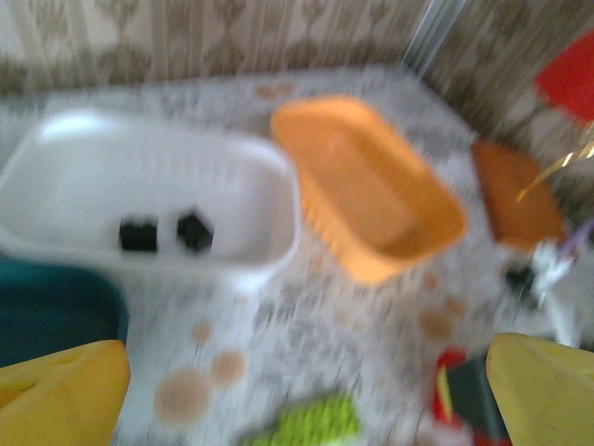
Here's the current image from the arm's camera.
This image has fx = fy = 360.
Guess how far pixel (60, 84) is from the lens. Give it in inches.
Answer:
Around 17.6 in.
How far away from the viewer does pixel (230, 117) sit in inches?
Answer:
Around 19.6 in.
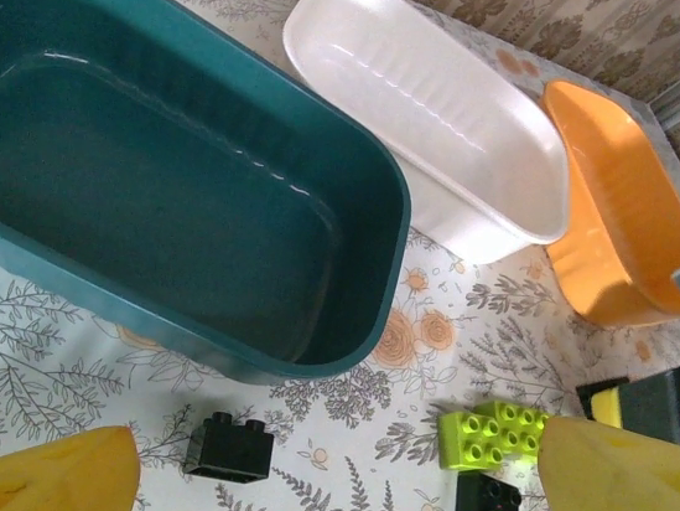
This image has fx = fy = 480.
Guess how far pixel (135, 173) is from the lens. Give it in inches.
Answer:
Around 10.8 in.
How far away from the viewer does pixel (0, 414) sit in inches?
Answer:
Around 7.7 in.
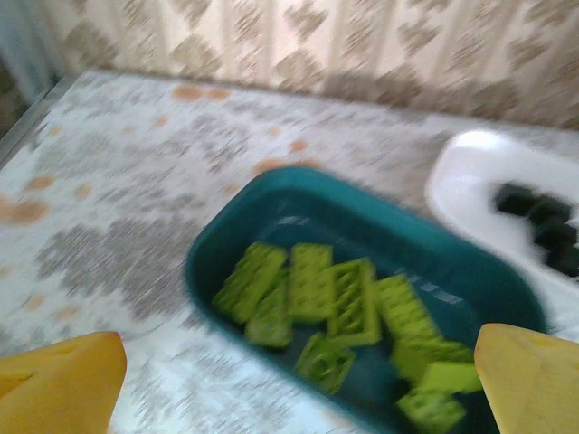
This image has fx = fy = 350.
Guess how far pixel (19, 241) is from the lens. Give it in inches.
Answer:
Around 12.2 in.
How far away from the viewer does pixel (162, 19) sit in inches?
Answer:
Around 17.3 in.
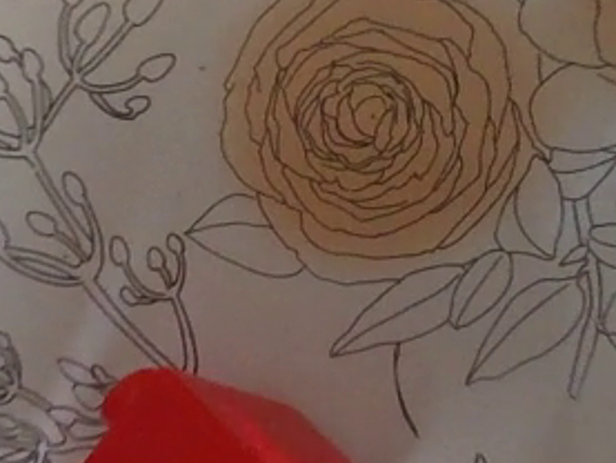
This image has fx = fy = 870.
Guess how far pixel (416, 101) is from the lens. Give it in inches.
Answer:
Around 4.5 in.
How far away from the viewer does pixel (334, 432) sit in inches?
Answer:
Around 4.5 in.
